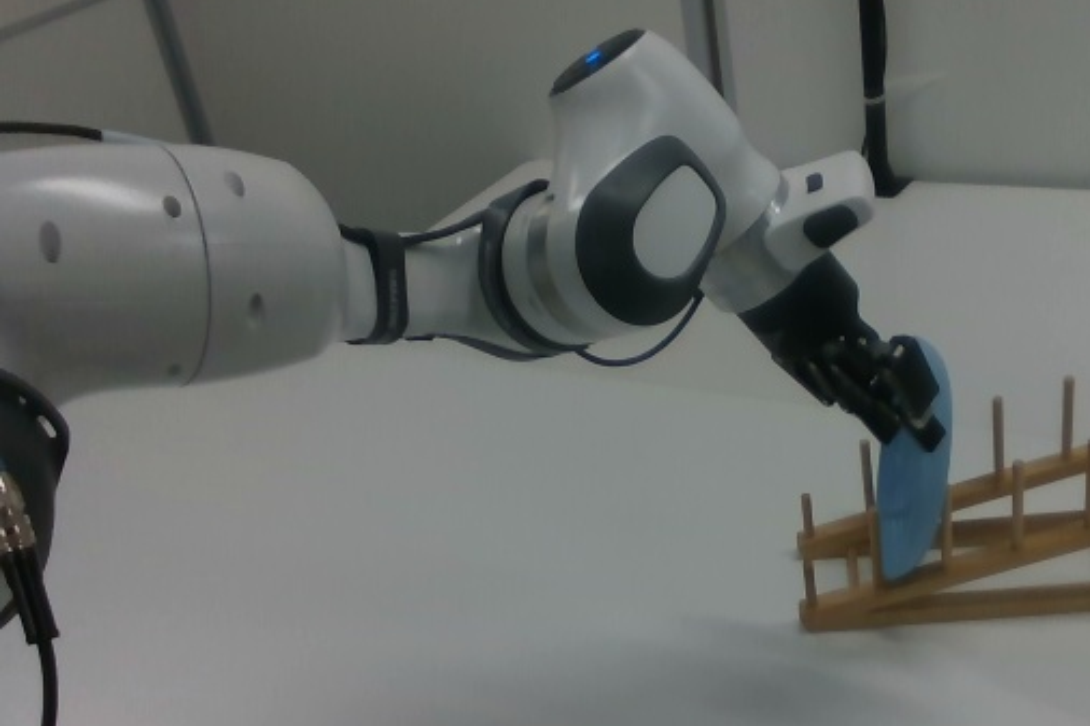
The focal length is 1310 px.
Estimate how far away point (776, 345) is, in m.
0.864
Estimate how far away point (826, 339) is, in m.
0.852
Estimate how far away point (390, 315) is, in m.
0.751
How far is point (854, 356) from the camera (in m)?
0.867
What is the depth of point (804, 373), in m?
0.949
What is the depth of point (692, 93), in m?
0.769
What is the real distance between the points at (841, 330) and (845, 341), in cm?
1.0
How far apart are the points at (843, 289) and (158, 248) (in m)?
0.444
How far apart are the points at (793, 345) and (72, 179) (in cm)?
45.4
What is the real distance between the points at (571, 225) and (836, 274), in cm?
20.6
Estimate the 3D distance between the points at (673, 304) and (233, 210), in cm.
26.2
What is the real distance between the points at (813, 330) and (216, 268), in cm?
40.3
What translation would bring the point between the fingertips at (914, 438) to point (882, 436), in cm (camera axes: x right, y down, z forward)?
-2.2, -0.2, 1.2
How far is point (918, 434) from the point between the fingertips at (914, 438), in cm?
3.5
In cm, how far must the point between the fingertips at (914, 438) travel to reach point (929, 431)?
4.0
